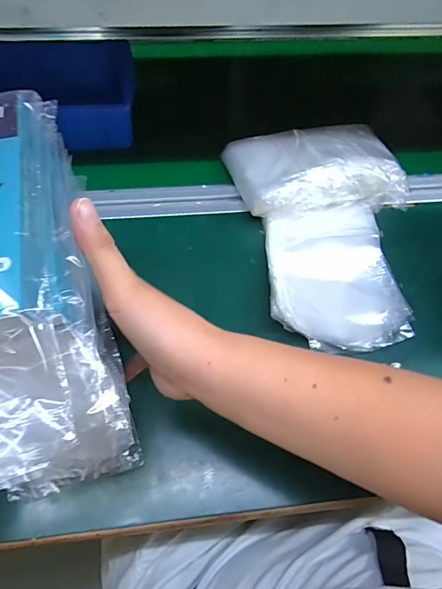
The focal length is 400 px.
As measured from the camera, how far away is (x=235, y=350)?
233 millimetres

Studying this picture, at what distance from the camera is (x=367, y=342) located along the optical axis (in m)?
0.373

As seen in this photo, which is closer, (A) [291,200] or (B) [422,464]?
(B) [422,464]

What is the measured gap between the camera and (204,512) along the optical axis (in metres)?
0.304

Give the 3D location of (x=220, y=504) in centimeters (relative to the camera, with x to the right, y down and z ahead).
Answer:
(0.0, 16.1, 30.9)

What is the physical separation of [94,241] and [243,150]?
0.291 m

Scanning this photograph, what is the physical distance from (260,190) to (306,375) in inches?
9.30

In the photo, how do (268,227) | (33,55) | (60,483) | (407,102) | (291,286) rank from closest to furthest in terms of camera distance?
(60,483)
(291,286)
(268,227)
(33,55)
(407,102)

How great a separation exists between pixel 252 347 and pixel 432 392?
106 millimetres

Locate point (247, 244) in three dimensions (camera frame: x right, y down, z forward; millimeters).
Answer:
(28, -53, 431)

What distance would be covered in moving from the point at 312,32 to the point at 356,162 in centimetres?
35.3

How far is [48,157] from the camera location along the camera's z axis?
0.230 m

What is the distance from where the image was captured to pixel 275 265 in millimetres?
396

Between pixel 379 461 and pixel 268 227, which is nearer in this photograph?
pixel 379 461

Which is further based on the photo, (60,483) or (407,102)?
(407,102)

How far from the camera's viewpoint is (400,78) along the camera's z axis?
96.3 centimetres

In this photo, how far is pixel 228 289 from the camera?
0.402 meters

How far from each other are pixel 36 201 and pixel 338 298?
286 mm

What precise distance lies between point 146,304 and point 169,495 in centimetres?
16.7

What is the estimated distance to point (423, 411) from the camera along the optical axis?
225 mm

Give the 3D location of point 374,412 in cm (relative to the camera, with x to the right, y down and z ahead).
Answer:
(8.6, 6.6, 22.8)

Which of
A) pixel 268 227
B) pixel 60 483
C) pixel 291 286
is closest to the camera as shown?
pixel 60 483

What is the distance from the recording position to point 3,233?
0.598 feet
